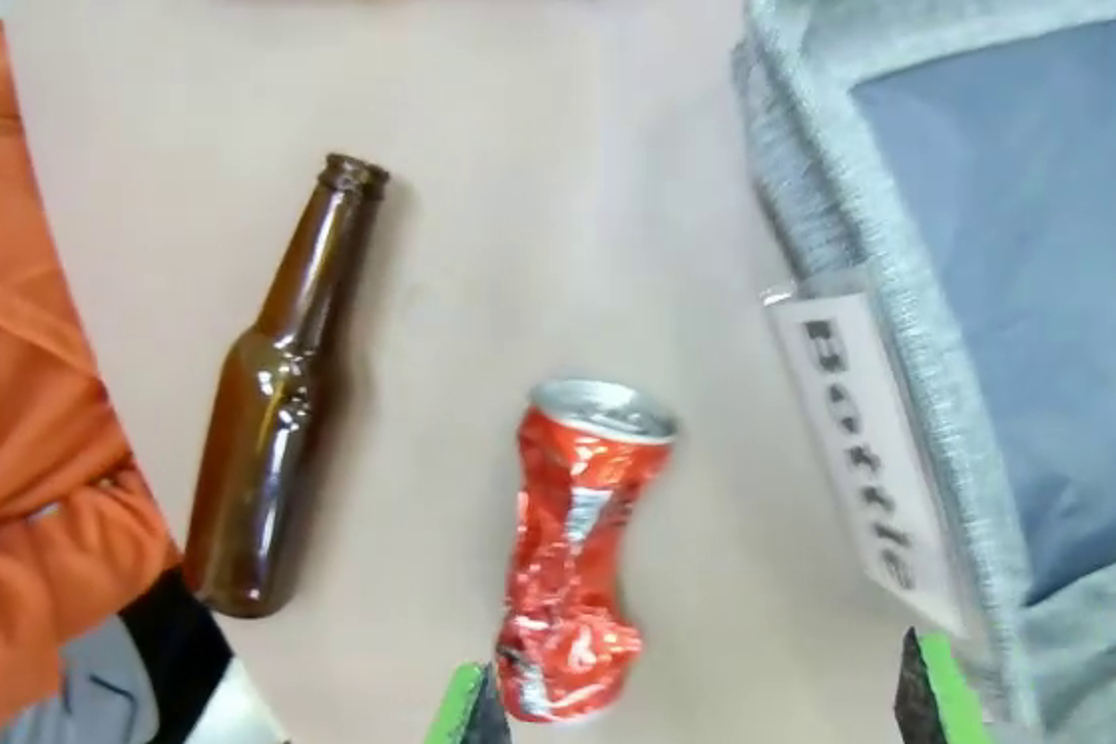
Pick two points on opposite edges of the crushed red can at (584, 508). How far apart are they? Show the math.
Physical size ≈ 12.6 cm
Edge pixels: (550, 720), (604, 384)
Size in the image = √((604 − 550)² + (720 − 384)²) = 340 px
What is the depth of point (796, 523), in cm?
26.6
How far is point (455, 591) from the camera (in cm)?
30.6
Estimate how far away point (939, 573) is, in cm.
19.7
